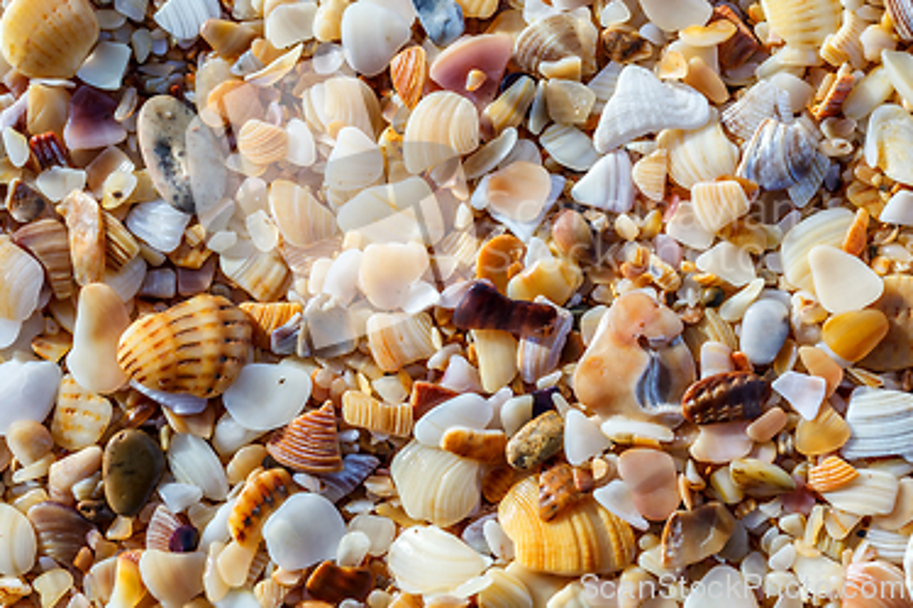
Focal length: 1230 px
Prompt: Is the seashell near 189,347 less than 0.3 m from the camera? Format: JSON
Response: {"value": true}

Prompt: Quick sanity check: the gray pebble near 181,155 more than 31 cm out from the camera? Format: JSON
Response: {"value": false}

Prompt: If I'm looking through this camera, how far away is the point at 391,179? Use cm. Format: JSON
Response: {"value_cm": 19.7}

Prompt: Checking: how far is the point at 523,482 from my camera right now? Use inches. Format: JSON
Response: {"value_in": 7.3}

